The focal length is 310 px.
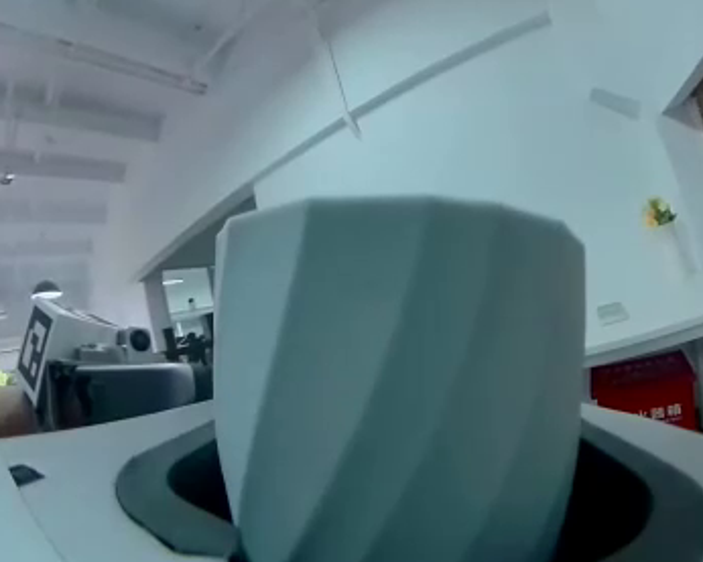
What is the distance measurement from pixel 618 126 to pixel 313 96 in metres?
1.770

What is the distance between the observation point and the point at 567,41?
0.852 m

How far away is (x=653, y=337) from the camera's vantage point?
579mm

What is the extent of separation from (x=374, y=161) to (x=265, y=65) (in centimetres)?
135.6

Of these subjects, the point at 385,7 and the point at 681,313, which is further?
the point at 385,7

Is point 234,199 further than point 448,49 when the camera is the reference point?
Yes

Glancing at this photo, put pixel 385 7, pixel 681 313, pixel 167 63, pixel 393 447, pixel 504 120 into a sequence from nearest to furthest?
pixel 393 447 → pixel 681 313 → pixel 504 120 → pixel 385 7 → pixel 167 63

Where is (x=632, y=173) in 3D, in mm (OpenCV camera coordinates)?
(1185, -430, 917)

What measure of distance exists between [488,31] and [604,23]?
0.567m

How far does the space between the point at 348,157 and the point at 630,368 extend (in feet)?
5.777

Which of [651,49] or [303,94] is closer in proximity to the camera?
[651,49]

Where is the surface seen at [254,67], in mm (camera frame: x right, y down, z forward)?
(-847, -1696, 2133)

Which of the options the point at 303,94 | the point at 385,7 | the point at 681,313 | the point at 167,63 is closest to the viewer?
the point at 681,313

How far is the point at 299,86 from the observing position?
1871 mm

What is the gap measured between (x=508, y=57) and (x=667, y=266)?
4.004ft

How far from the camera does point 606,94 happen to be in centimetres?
83.2

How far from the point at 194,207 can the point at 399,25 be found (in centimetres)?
240.1

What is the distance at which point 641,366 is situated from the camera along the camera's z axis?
2.575 ft

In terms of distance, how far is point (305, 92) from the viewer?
6.061ft

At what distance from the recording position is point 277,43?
196.2cm

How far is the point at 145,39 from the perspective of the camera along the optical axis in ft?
6.229

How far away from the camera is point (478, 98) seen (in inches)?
49.82

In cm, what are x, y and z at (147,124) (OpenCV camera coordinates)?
(-248.0, -173.9, 308.7)
